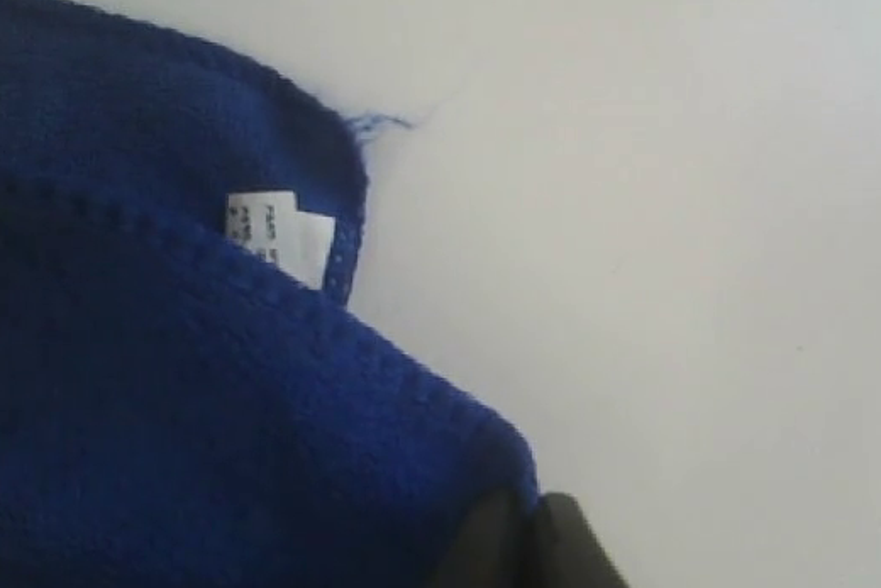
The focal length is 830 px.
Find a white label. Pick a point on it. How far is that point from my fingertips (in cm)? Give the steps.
Where the fingertips would meet: pixel (517, 554), depth ≈ 12.0 cm
White label: pixel (283, 234), depth ≈ 16.4 cm
Ahead = object depth - fingertip depth = 16.4 - 12.0 = 4.4 cm
Right of the fingertips ≈ -4.6 cm
Down from the fingertips ≈ -5.1 cm
Straight-line distance = sqrt(ahead^2 + right^2 + down^2) = sqrt(4.4^2 + (-4.6)^2 + (-5.1)^2) = 8.2 cm
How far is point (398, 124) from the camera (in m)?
0.174
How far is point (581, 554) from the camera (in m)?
0.096
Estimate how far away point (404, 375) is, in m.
0.141
